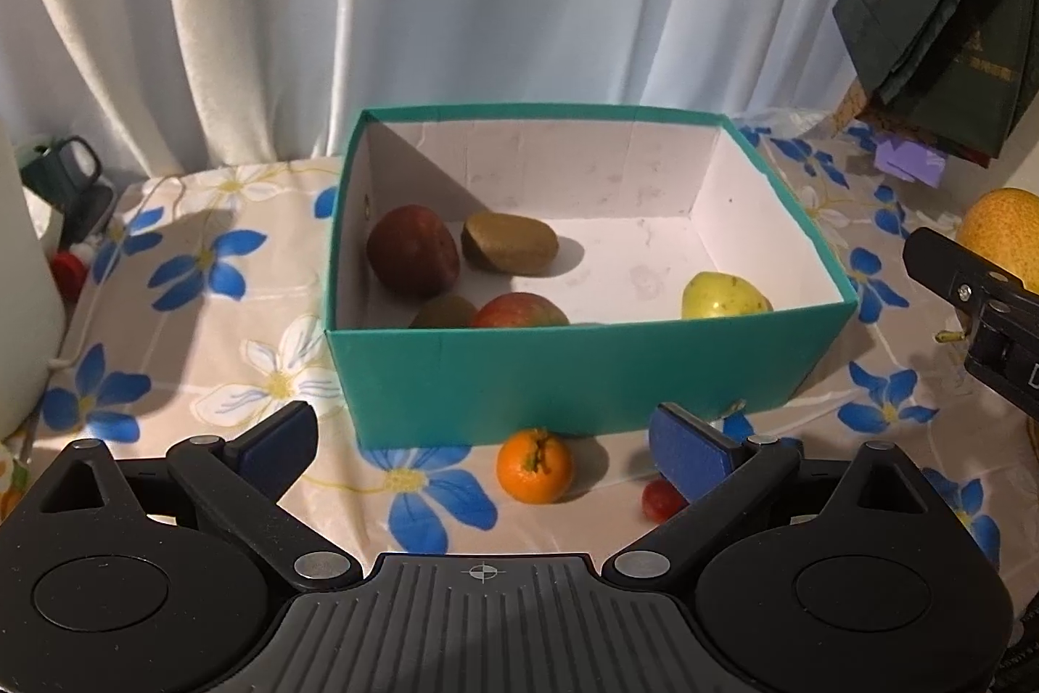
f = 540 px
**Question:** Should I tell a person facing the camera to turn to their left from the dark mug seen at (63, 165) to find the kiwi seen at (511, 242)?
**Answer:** Yes.

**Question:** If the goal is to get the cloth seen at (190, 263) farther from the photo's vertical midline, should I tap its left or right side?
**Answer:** Right.

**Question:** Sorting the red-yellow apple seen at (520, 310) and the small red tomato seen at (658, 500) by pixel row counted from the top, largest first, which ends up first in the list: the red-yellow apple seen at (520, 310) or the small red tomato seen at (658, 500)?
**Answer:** The small red tomato.

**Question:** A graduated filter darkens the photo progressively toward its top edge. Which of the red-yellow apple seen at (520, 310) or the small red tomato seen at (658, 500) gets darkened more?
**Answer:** The red-yellow apple.

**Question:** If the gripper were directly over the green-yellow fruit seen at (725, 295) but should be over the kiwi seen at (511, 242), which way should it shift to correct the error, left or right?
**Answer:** Left.

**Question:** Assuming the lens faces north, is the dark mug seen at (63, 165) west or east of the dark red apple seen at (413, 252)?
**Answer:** West.

